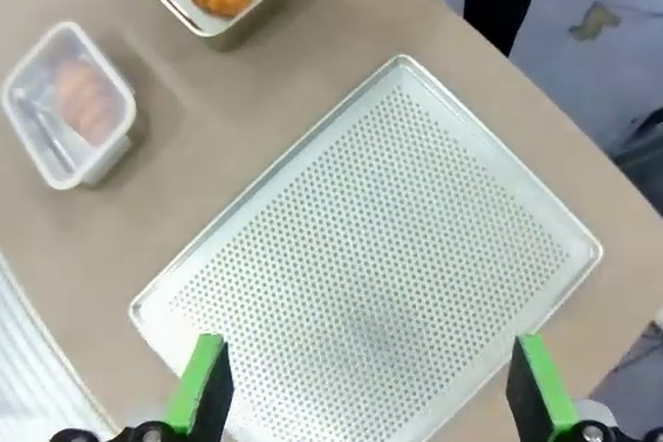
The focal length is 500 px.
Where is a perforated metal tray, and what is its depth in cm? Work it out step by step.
Position in the image: (371, 280)
Endpoints: (261, 179), (471, 396)
Apparent size = √((471 − 261)² + (396 − 179)²) = 302 px
Real size ≈ 30.6 cm
Distance = focal length × real size ÷ apparent size = 500 × 30.6 ÷ 302 = 50.7 cm
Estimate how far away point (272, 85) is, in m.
0.53
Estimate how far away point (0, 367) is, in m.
0.61
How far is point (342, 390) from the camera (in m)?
0.47
